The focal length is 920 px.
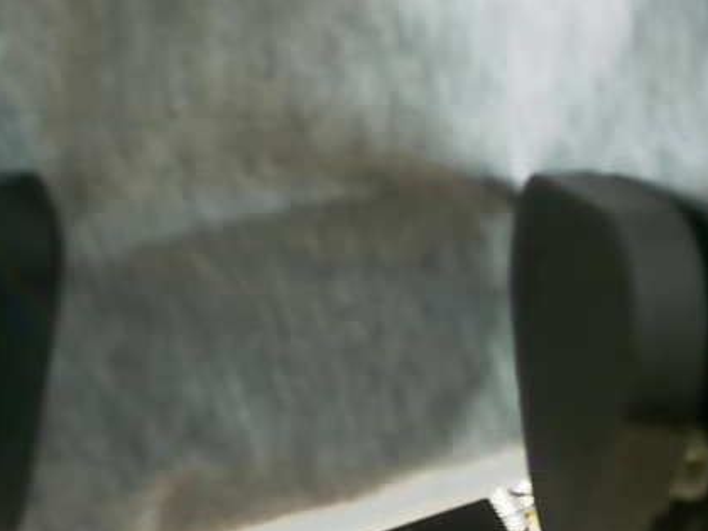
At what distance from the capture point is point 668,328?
3.08 inches

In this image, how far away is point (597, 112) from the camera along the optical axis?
11.2 cm

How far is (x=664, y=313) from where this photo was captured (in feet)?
0.257

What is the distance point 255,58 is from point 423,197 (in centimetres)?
2.6

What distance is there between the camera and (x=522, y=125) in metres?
0.110

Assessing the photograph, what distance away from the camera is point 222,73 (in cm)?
9.2

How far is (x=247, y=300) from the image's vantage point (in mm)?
108

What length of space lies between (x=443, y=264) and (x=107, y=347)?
41 mm

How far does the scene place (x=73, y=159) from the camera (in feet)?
0.312

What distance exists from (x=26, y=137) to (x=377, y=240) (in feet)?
0.133

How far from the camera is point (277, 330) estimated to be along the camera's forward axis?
0.357 feet

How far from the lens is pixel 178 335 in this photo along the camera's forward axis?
10.8cm

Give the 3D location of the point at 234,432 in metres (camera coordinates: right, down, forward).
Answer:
(-0.015, 0.020, 0.109)

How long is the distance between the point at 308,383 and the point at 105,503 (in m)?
0.029

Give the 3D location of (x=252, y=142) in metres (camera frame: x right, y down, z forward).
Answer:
(-0.011, -0.013, 0.099)

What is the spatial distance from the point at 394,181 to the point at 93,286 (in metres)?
0.037

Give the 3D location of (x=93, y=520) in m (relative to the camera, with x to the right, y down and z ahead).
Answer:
(-0.032, 0.031, 0.110)
